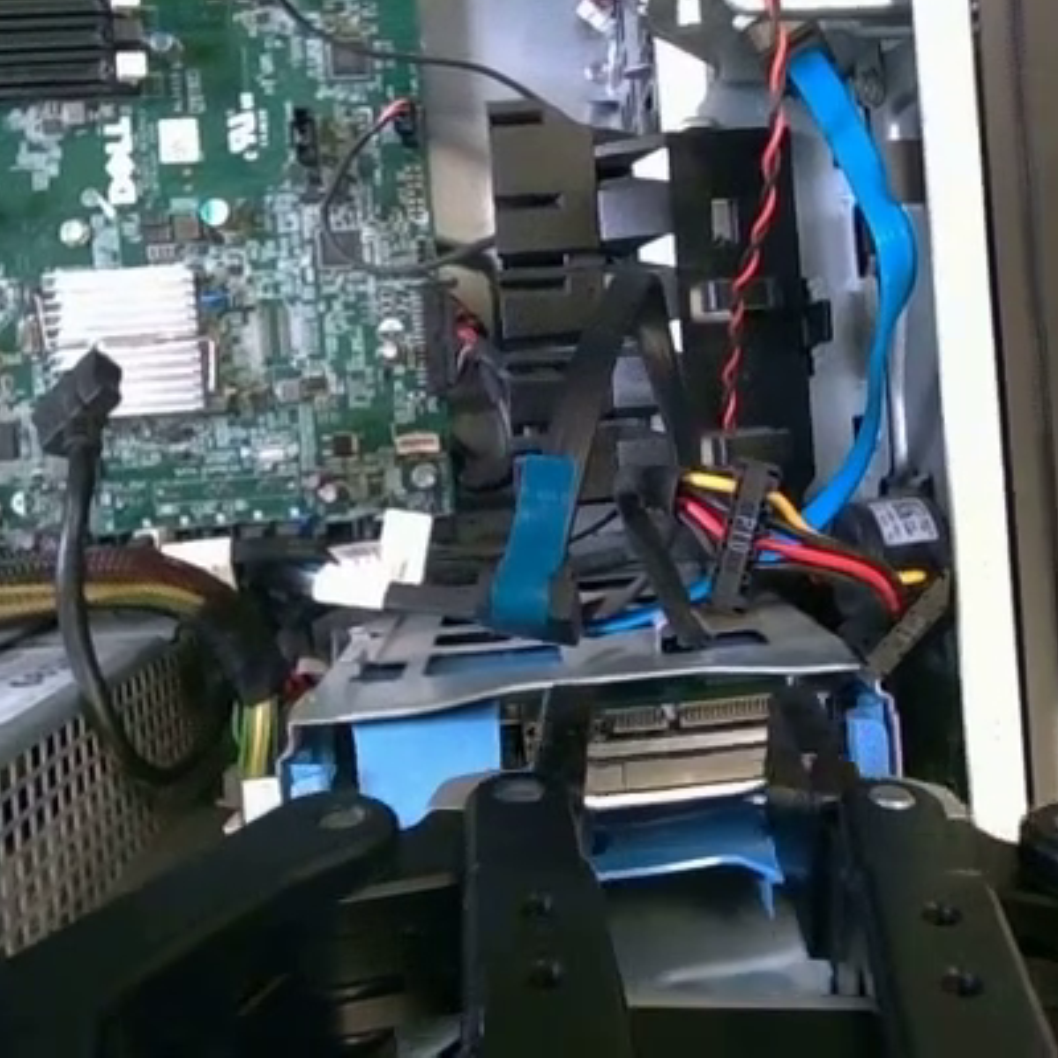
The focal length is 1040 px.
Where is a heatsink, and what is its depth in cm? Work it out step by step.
Location: (138, 316)
Edge pixels: (50, 346), (203, 338)
Size in pixels = sqrt((203 - 50)^2 + (346 - 338)^2) = 153 px
True size ≈ 4.5 cm
Distance = focal length * true size / size in pixels = 1040 * 4.5 / 153 = 30.6 cm
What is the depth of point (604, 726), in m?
0.20
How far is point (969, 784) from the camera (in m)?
0.19
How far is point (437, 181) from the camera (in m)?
0.34
